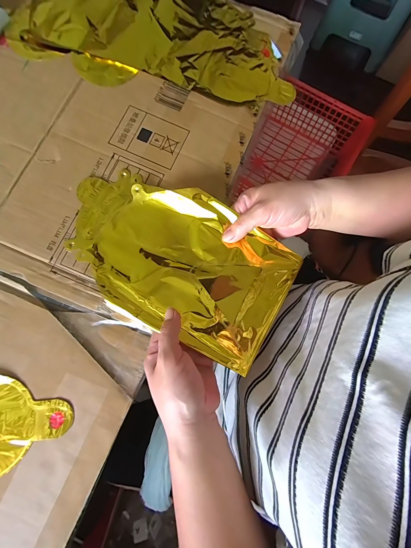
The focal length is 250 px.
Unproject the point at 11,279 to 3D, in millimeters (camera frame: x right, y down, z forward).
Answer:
(-230, 7, 296)

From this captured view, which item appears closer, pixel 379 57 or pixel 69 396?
pixel 69 396

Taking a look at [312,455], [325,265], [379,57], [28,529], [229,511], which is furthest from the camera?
[379,57]

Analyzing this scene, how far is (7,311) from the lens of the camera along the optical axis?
0.944ft

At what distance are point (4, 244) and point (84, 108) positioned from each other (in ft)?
0.682

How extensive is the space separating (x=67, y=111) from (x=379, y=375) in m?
0.448

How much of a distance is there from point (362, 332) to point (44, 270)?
13.09 inches

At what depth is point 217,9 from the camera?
1.244 feet

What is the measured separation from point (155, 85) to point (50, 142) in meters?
0.164

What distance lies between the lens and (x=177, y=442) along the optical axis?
0.713 ft

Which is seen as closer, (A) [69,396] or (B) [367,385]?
(B) [367,385]

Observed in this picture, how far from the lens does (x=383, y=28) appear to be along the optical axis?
4.071 feet

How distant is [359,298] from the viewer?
0.210 m

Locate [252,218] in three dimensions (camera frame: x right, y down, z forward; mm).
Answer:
(52, -62, 279)

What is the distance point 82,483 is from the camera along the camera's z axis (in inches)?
10.16

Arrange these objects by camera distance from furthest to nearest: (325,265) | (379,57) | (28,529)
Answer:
(379,57) > (325,265) > (28,529)

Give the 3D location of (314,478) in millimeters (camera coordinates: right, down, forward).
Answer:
(68, 127, 156)

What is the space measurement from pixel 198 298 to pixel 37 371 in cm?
19.6

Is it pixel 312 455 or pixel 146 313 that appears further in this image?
pixel 146 313

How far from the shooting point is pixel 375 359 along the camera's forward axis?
17.3 centimetres

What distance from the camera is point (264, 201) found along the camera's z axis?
275 mm

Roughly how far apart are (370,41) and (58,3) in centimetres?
165.2

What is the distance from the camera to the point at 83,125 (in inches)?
13.17
